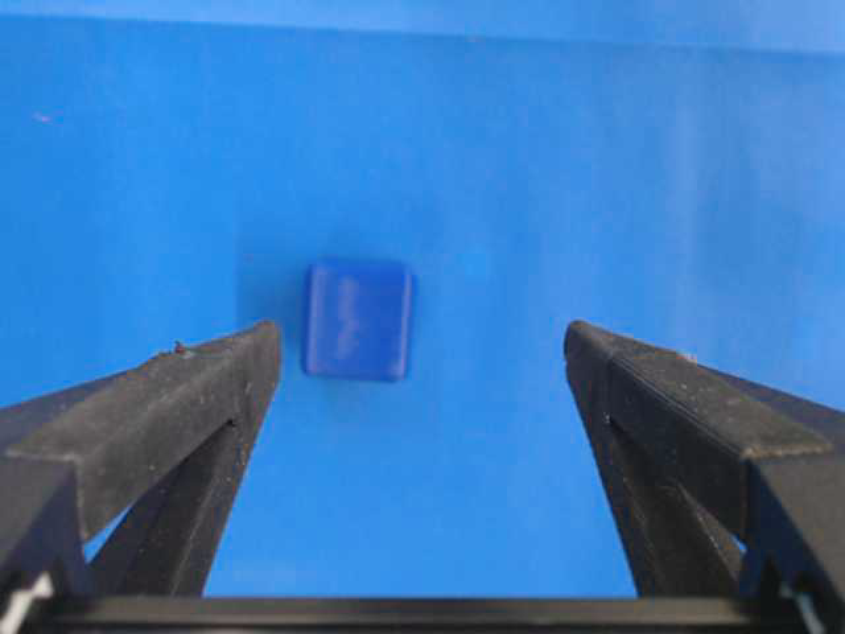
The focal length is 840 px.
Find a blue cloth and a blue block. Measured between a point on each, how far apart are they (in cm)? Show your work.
Blue cloth: pixel (528, 159), depth ≈ 33.2 cm
Blue block: pixel (357, 318), depth ≈ 29.6 cm
Offset in the image plane ≈ 9.1 cm
Depth offset = 33.2 − 29.6 = 3.6 cm
Total distance = √(offset in the image plane² + depth offset²) = √(9.1² + 3.6²) = 9.8 cm
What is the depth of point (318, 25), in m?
0.323
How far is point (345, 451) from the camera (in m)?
0.340
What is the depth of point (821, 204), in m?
0.337
